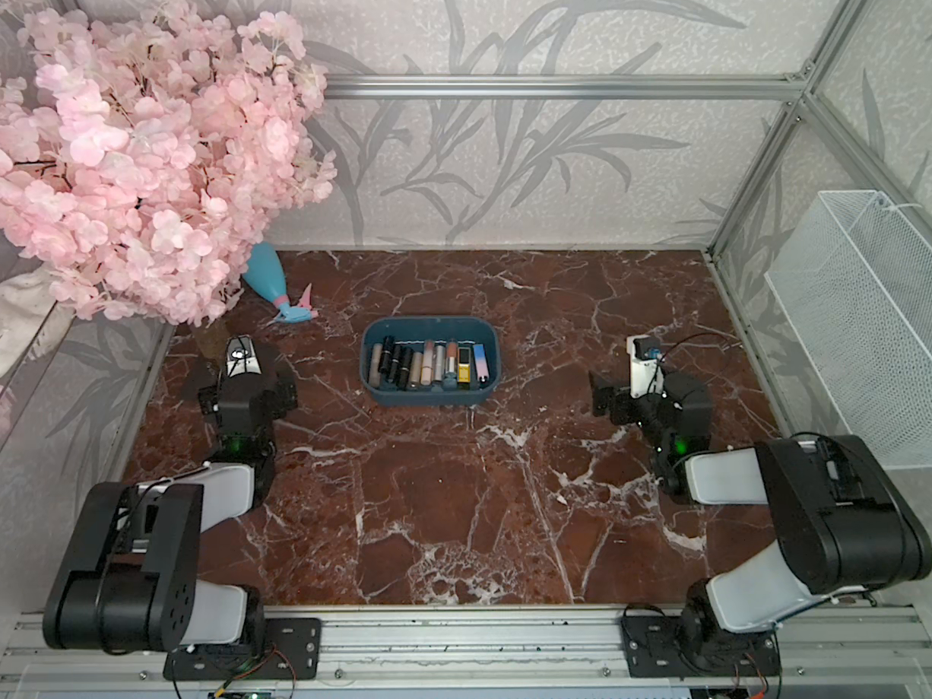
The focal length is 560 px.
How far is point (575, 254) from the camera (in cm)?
123.2
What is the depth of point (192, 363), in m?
1.05
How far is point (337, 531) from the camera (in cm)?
85.3
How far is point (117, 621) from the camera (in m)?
0.42
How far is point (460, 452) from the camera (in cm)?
93.5
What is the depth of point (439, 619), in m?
0.78
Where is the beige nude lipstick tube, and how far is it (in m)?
(374, 379), 1.006 m
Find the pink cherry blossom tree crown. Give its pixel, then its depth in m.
(163, 198), 0.648 m
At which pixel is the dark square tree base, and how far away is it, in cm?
(207, 385), 85.4 cm
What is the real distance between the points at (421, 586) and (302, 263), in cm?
68.9
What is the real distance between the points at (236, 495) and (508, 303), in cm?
68.2
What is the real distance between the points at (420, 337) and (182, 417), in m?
0.44
